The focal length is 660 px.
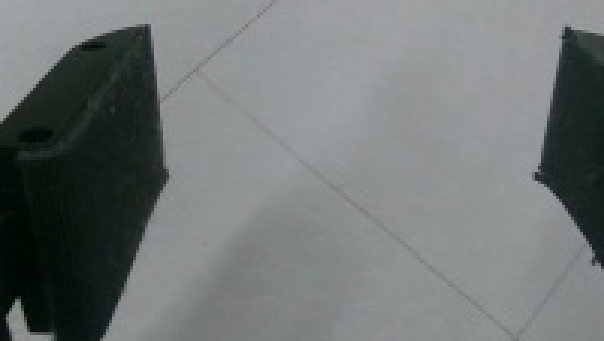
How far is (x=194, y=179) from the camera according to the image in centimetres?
14.1

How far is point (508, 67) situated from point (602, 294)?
0.180 feet

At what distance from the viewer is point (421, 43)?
155mm

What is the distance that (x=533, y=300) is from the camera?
5.09 inches

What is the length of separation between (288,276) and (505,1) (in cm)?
8.8

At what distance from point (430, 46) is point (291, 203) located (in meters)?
0.05

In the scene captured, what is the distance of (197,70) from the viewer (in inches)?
5.99

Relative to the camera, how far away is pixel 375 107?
5.83 inches

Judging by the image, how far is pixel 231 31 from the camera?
15.7 cm

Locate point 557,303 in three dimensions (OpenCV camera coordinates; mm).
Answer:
(50, 26, 129)

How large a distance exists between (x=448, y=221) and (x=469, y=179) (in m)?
0.01

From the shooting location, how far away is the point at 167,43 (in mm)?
156

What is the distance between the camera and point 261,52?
154 mm

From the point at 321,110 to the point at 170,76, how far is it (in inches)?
1.43

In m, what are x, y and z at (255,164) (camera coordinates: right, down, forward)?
(-0.010, -0.001, 0.142)

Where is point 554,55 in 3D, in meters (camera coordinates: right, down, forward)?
(0.060, -0.027, 0.154)

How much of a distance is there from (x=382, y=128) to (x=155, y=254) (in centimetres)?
5.6

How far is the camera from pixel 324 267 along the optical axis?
13.2 cm
